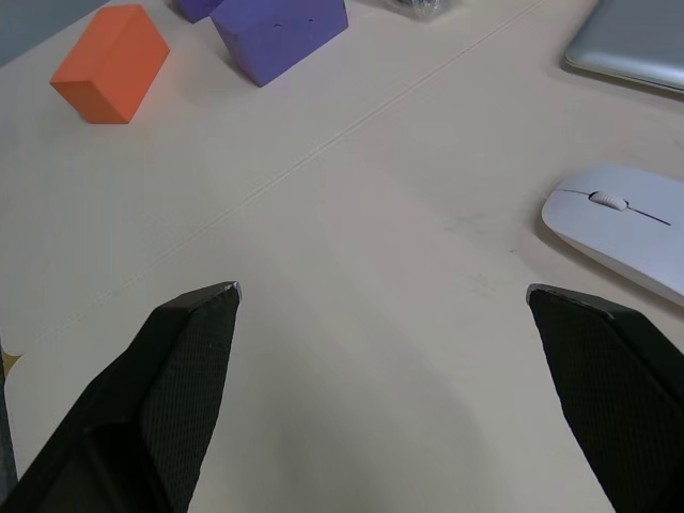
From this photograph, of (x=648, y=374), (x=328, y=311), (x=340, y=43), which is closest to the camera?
(x=648, y=374)

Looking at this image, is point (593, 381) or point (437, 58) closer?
point (593, 381)

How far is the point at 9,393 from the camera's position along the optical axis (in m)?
0.30

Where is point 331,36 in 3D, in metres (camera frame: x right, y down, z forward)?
(-0.010, -0.199, 0.384)

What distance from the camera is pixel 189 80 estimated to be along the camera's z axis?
428 mm

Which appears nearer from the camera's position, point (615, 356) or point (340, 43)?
point (615, 356)

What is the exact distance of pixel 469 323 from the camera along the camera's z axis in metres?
0.22

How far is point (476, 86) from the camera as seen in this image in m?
0.31

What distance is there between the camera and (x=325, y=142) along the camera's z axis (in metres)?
0.33

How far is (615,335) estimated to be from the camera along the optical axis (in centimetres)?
7.0

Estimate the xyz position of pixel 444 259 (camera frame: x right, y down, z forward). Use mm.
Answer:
(59, 3, 247)

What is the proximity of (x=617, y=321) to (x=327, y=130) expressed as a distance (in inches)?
11.35

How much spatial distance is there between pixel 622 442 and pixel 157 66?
0.48m

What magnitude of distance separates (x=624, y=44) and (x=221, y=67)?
0.34 meters

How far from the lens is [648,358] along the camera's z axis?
6.4 cm

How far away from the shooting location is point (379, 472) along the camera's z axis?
0.614ft

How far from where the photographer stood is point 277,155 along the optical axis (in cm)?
33.5

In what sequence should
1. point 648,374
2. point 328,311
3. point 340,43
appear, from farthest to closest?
point 340,43 → point 328,311 → point 648,374

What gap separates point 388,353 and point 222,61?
35.2cm

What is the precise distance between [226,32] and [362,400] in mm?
301

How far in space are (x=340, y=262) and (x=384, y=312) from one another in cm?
4.6

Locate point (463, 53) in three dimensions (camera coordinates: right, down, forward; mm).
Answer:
(96, -160, 333)
